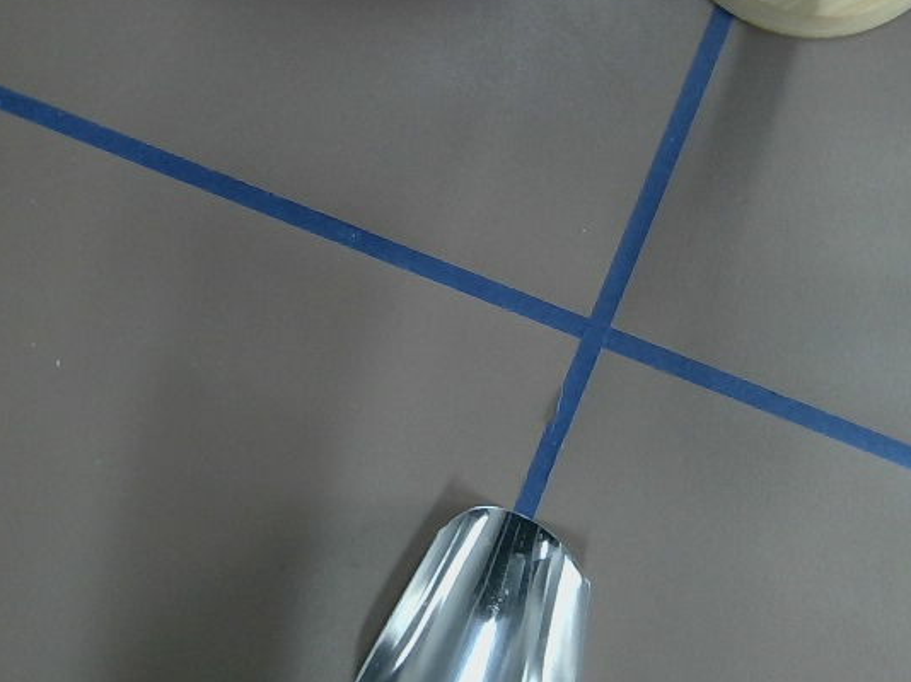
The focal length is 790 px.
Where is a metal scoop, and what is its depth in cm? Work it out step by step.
Location: (471, 670)
Edge pixels: (386, 625), (580, 651)
Span in pixels = √((580 − 386)² + (651 − 625)²) = 196 px
Actual span ≈ 8.7 cm
Depth = focal length × actual span ÷ span in pixels = 790 × 8.7 ÷ 196 = 35.1 cm
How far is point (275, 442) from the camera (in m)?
0.355
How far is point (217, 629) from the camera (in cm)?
35.5
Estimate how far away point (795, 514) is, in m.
0.362
